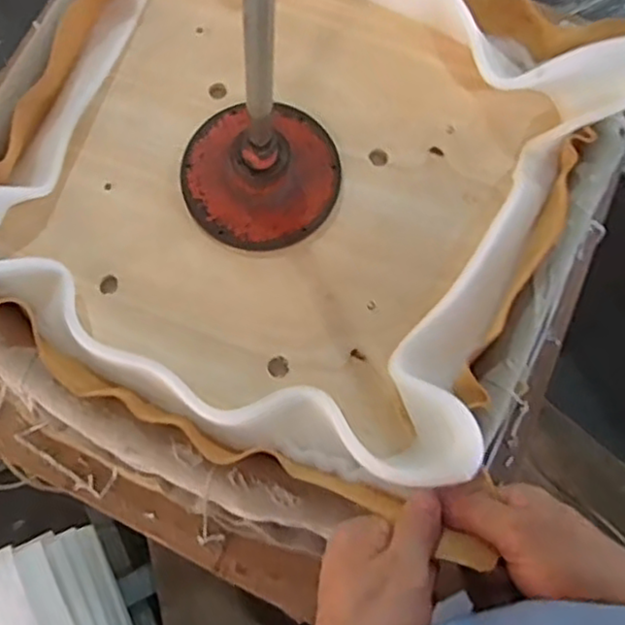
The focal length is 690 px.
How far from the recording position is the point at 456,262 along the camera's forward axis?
0.638m

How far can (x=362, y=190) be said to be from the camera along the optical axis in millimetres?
650

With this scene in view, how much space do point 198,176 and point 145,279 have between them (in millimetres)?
107

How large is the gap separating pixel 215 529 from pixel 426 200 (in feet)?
1.144

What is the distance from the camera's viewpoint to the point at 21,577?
1.105 meters

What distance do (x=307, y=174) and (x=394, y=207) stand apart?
88 mm

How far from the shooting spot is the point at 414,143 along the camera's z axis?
66.2cm

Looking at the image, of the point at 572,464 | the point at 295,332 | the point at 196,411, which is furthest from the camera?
the point at 572,464

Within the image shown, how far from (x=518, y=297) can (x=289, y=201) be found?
0.693 feet

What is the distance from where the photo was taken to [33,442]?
0.614 metres

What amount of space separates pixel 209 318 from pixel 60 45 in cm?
30.5

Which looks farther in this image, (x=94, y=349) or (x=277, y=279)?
(x=277, y=279)

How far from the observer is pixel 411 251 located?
25.30 inches

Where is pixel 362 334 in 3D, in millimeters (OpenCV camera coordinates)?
(40, 16, 618)

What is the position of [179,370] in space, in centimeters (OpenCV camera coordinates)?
(-11.9, 4.8, 60.4)

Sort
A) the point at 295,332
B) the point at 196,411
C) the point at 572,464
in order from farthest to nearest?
the point at 572,464
the point at 295,332
the point at 196,411

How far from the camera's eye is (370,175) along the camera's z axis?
2.142ft

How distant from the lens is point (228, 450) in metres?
0.553

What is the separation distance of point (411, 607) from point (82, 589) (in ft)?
3.233

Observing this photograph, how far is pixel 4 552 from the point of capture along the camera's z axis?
1106 millimetres

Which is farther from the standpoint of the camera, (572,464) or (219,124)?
(572,464)

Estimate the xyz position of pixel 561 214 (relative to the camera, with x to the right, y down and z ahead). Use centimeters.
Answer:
(21.0, -8.7, 62.1)
